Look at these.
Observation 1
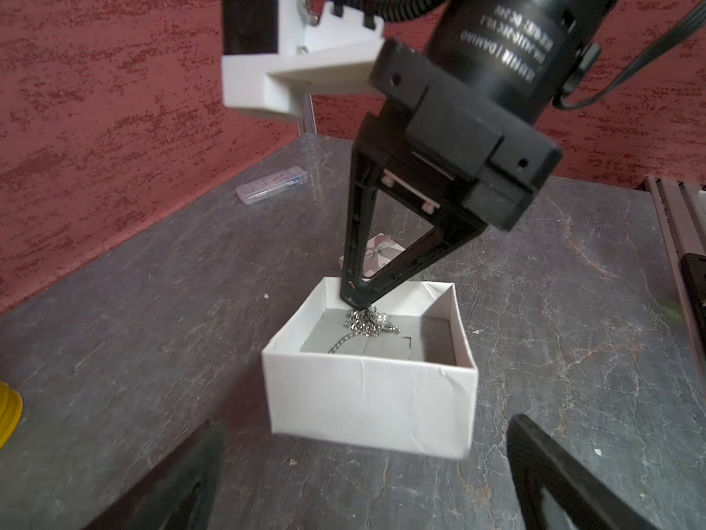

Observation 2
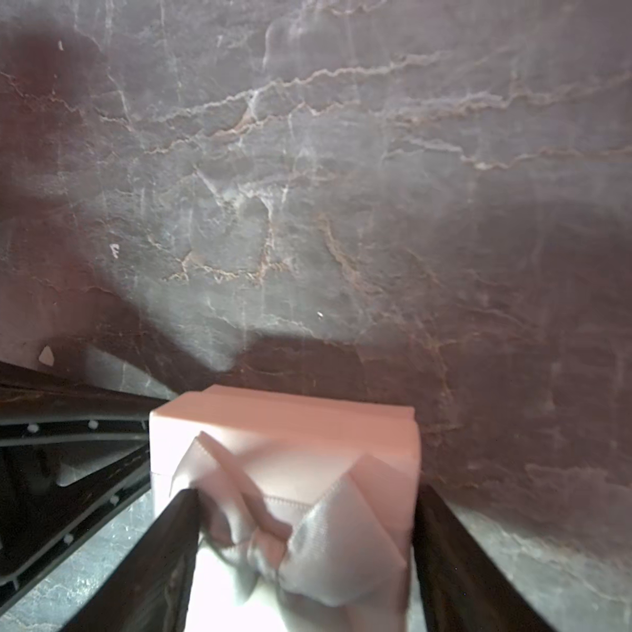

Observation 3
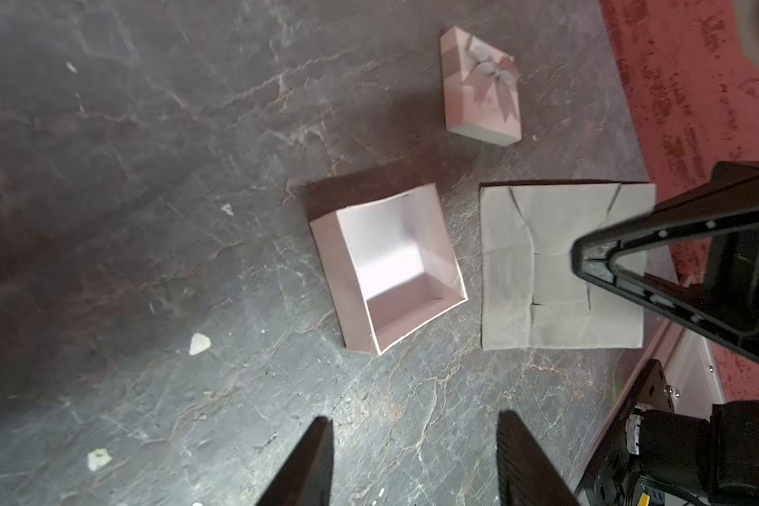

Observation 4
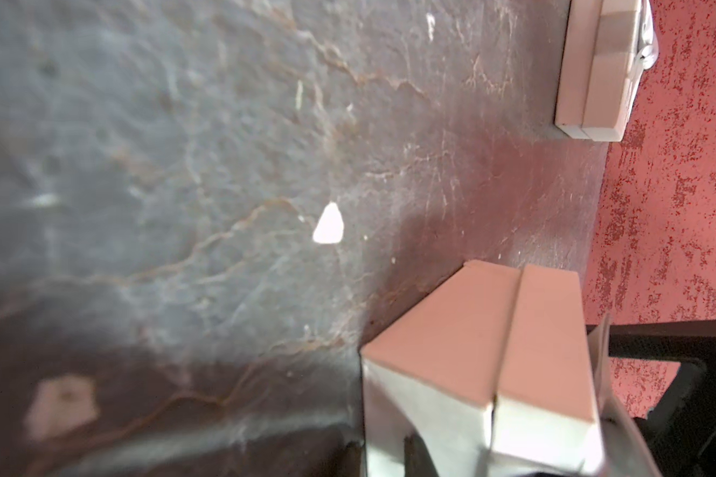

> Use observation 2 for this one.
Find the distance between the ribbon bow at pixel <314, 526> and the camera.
Close to 81 mm.
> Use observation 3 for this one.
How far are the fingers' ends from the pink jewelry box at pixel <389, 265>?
About 147 mm straight-line.
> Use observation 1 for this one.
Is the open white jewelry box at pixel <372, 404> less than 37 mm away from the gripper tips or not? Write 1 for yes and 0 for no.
1
